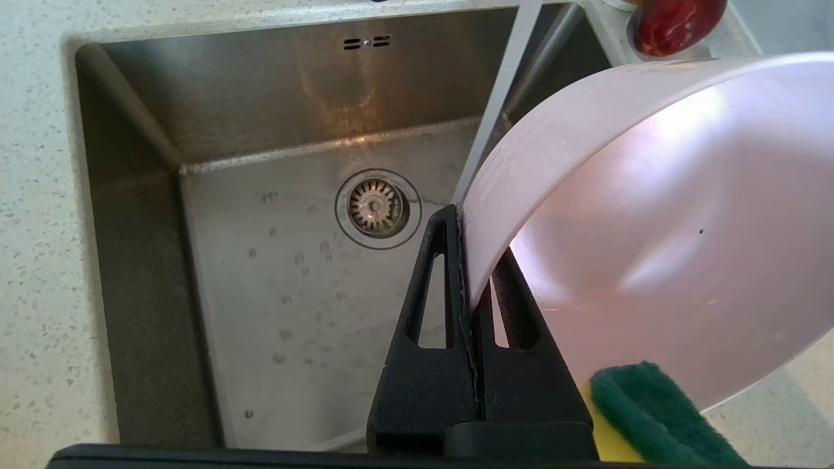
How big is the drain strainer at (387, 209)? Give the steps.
Real size ≈ 11.6 cm
Endpoints: (335, 209), (421, 209)
Size in the image = 421 - 335 = 86 px
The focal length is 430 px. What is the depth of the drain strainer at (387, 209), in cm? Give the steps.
Distance = focal length · real size / size in the image = 430 · 11.6 / 86 = 58.0 cm
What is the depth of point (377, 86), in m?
0.513
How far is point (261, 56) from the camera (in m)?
0.422
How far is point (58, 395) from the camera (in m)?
0.261
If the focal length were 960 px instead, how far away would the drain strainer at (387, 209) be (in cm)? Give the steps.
Distance = focal length · real size / size in the image = 960 · 11.6 / 86 = 129.5 cm
